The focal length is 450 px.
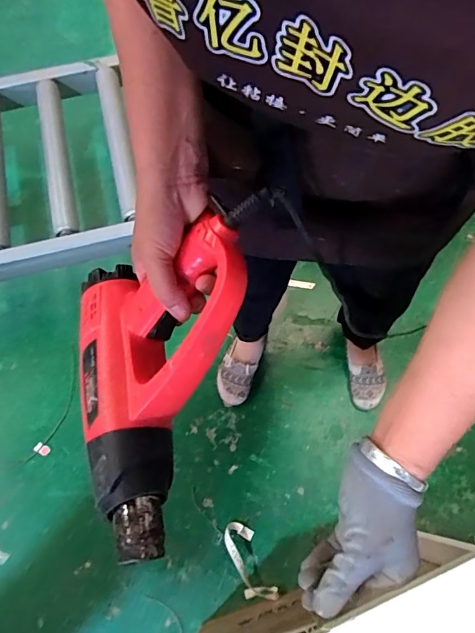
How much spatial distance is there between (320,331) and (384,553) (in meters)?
0.912

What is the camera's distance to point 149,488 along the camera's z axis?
35.7 cm

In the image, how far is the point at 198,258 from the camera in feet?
1.197

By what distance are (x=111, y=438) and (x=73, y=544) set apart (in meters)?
0.887

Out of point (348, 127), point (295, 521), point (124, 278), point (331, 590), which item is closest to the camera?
point (348, 127)

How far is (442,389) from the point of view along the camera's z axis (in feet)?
1.051

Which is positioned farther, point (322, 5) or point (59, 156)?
point (59, 156)

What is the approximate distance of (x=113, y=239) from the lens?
42.45 inches

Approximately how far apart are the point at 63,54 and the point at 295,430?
1.432 m

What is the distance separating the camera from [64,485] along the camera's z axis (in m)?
1.126

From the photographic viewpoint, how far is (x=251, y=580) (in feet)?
3.357

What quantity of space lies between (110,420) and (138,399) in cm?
3.1

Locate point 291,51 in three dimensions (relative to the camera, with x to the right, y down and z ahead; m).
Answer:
(0.026, -0.127, 0.217)

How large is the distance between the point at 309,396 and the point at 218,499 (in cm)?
34.2

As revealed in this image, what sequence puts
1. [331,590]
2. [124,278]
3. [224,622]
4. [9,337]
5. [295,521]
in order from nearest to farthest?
[331,590] < [124,278] < [224,622] < [295,521] < [9,337]

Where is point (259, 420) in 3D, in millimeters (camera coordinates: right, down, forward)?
(56, 266, 1156)

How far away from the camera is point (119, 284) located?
41.9 cm

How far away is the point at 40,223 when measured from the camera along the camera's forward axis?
136.1 cm

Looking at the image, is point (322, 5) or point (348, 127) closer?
point (322, 5)

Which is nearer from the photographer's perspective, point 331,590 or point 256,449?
point 331,590

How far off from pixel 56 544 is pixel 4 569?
0.129 m

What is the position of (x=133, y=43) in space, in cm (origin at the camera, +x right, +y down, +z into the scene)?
(-7.7, -20.1, 33.5)

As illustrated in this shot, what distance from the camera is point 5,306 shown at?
1.279 m
